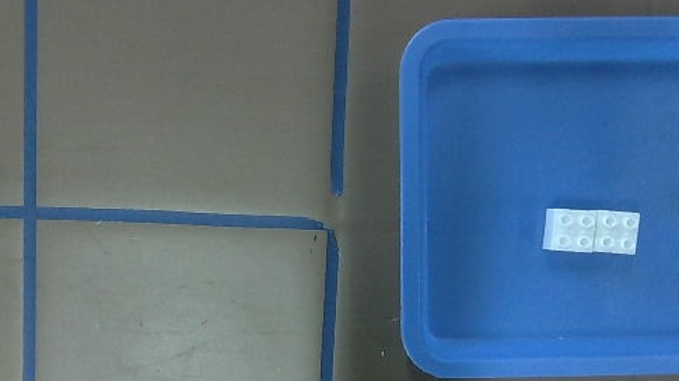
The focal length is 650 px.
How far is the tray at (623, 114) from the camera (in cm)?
48.2
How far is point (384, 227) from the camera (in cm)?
51.8
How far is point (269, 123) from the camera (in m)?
0.510
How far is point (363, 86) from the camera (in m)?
0.507
